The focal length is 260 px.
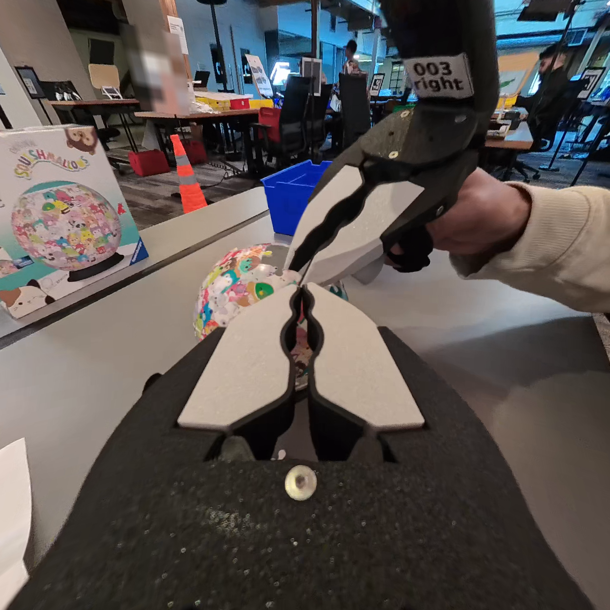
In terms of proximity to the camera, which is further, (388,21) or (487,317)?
(487,317)

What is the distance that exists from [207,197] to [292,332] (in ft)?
10.632

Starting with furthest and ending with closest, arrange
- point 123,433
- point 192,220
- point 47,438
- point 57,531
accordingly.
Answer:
point 192,220
point 47,438
point 57,531
point 123,433

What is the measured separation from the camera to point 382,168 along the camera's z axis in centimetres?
17.4

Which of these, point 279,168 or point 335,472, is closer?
point 335,472

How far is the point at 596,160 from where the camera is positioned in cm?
381.3

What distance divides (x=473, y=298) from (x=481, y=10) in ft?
1.005

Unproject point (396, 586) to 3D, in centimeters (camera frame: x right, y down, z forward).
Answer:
(1.3, 4.2, 3.8)

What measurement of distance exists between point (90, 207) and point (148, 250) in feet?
0.401

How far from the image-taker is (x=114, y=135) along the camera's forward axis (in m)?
3.632

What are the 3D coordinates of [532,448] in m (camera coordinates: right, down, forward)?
(0.179, 0.113, 0.202)

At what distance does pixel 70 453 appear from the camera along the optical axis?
0.203m

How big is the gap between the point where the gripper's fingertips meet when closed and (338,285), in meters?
0.068

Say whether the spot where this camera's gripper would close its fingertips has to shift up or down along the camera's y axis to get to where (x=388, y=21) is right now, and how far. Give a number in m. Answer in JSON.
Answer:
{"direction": "up", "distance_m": 0.137}

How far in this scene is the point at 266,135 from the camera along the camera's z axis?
8.437ft

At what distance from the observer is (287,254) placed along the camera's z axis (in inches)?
7.38

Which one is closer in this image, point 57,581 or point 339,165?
point 57,581

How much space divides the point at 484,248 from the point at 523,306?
0.578ft

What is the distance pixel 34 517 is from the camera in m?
0.172

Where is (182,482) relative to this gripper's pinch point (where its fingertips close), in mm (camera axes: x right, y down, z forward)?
(-22, 44, -94)

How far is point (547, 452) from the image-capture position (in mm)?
200

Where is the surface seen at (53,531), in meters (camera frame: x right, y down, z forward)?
(-0.163, 0.147, 0.166)

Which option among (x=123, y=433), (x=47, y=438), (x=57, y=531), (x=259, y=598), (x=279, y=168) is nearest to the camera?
(x=259, y=598)

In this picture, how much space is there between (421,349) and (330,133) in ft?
16.678

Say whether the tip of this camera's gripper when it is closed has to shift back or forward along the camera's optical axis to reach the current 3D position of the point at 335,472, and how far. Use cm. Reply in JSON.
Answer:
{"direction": "back", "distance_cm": 9.3}

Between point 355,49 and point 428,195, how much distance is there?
627.6 cm

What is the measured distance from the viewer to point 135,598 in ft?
0.121
